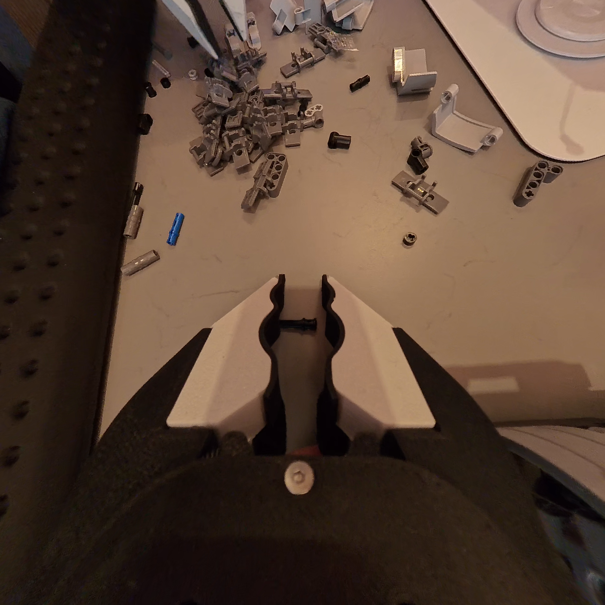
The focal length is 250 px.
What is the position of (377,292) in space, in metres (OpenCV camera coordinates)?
(0.046, -0.006, 0.156)

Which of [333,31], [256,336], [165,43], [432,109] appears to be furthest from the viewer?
[165,43]

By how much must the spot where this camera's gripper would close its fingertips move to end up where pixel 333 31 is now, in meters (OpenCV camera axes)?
(0.027, -0.220, 0.067)

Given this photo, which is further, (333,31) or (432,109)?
(333,31)

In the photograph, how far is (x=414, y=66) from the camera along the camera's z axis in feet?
0.646

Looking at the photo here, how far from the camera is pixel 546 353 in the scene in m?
0.137

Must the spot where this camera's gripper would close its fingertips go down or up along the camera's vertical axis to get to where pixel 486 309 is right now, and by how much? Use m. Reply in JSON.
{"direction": "down", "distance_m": 0.019}

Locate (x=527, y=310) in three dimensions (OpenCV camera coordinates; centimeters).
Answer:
(12.7, 0.5, 14.4)

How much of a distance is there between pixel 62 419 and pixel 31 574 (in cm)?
6.5

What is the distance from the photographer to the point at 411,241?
0.518 ft

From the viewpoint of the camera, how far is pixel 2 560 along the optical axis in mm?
116

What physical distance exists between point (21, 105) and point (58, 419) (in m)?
0.248

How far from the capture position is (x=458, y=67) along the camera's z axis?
0.197 meters

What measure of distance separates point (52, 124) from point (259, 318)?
0.796ft

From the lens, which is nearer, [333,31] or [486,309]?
[486,309]

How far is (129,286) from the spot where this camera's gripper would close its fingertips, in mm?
121

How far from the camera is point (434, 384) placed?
73 millimetres

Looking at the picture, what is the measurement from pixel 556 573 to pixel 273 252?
16.2 centimetres

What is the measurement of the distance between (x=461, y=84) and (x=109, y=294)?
11.55 inches

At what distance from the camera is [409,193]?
172 millimetres

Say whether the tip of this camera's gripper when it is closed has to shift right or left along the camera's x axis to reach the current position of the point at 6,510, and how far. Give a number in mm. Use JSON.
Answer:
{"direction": "left", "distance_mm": 142}

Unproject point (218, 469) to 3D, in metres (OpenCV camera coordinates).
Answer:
(-0.017, 0.033, 0.050)

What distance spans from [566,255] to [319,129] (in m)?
0.182

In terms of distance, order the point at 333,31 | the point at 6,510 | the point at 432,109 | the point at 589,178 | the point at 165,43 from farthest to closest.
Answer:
the point at 165,43
the point at 333,31
the point at 432,109
the point at 589,178
the point at 6,510

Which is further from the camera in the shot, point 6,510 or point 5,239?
point 5,239

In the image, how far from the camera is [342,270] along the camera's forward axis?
0.162 metres

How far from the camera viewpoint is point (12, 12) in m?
0.436
